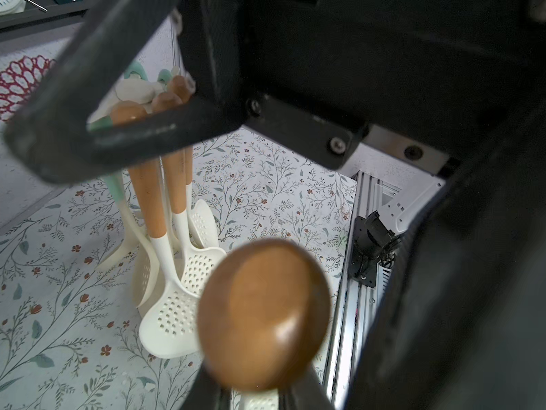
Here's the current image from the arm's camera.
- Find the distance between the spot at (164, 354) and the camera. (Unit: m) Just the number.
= 0.315
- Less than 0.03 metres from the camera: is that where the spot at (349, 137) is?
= no
